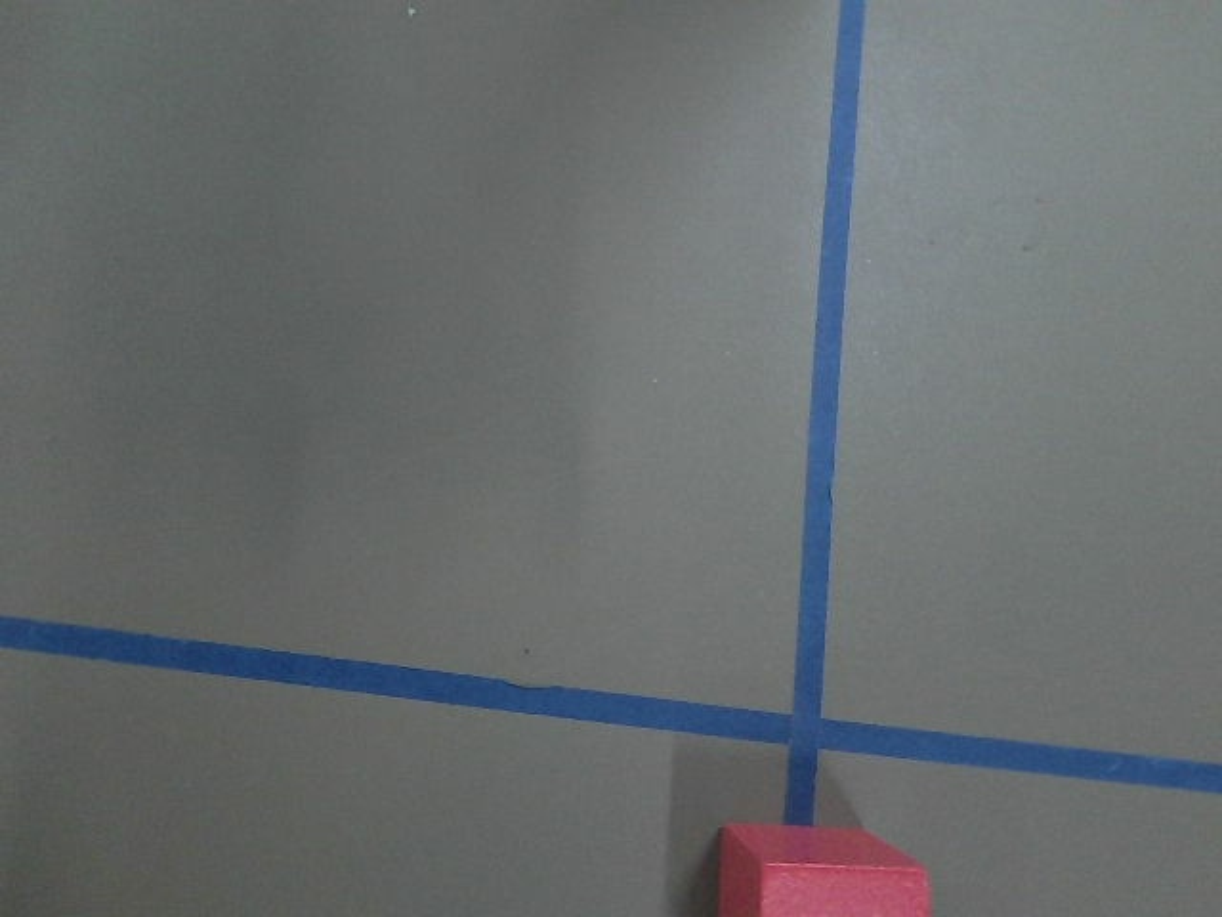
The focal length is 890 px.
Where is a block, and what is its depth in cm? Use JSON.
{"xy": [783, 870], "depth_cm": 24.7}
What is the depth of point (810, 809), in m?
0.297
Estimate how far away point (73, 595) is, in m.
0.294
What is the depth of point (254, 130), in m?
0.325
